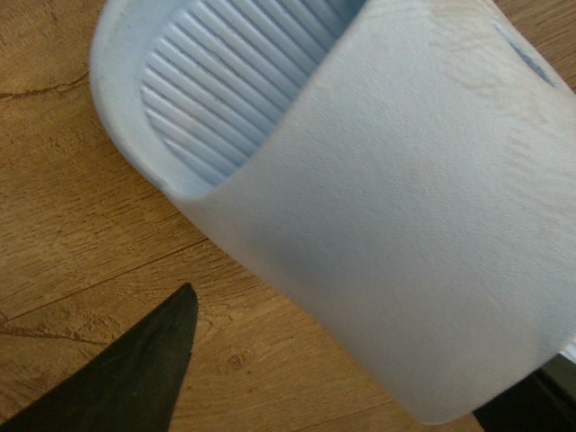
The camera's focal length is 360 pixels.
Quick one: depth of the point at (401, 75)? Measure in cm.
around 6.1 centimeters
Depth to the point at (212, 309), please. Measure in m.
around 0.148 meters
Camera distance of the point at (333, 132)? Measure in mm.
around 63 millimeters
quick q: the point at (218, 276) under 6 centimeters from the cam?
no
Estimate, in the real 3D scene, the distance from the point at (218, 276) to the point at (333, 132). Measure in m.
around 0.094 meters
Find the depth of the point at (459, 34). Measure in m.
around 0.060 meters
